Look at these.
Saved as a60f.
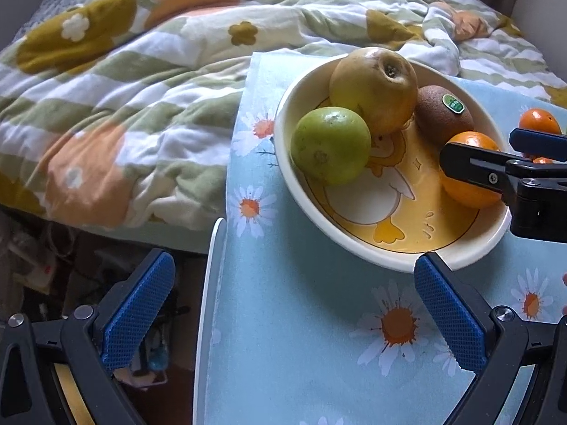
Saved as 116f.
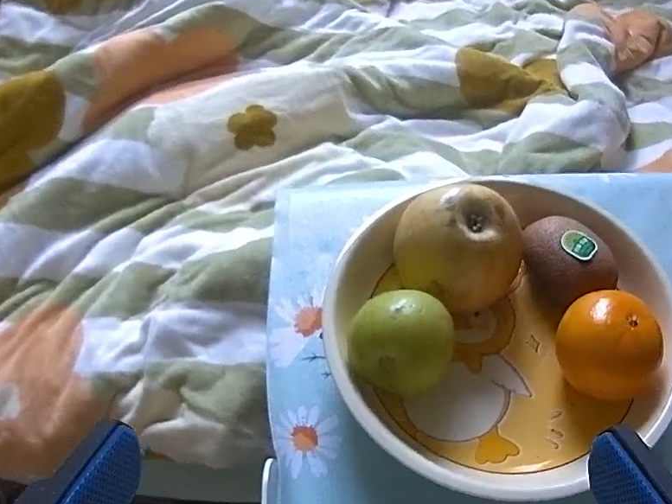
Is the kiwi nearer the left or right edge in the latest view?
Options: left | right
right
